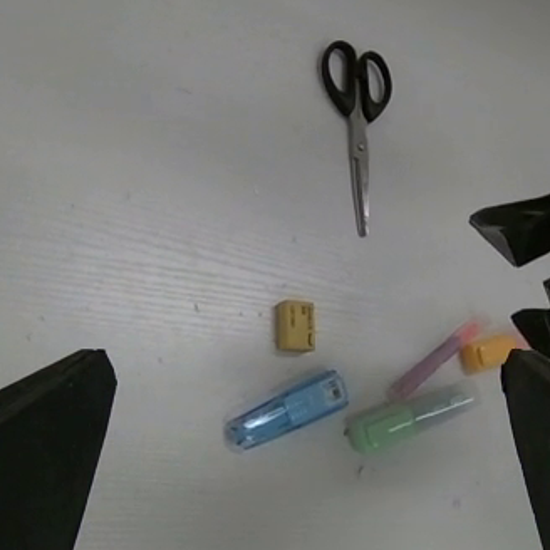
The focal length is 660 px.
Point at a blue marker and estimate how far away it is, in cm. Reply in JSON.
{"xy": [319, 398], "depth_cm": 42.0}
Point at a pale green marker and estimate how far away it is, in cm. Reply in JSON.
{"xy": [393, 423], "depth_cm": 44.6}
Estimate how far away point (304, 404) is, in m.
0.41
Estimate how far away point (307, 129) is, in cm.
48.3
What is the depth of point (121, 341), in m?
0.37
